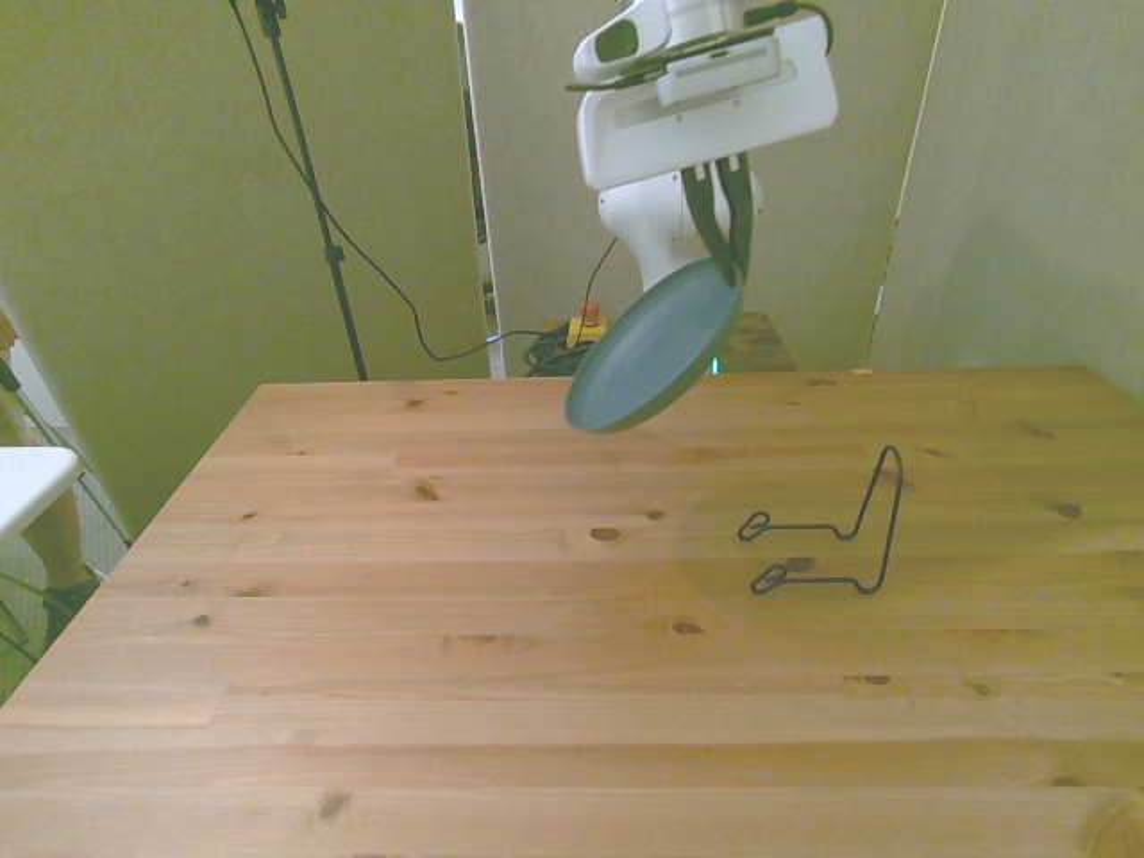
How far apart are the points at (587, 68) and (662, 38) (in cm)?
5.6
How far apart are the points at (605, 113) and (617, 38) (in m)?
0.05
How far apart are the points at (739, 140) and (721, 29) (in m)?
0.08
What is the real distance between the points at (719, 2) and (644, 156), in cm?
11.0
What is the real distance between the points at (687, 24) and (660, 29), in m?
0.02
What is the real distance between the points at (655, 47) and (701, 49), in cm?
3.5
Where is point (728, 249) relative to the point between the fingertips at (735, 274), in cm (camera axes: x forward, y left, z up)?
-1.7, 1.0, 1.6
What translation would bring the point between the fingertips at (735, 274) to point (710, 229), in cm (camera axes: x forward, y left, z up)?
-2.1, 2.5, 3.1
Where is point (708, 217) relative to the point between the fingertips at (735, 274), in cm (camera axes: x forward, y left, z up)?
-2.5, 2.7, 3.9
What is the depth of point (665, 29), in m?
0.49
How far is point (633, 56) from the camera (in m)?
0.50
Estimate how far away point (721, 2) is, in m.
0.48
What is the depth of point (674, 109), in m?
0.52
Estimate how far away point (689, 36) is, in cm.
48.8
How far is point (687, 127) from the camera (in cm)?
52.6
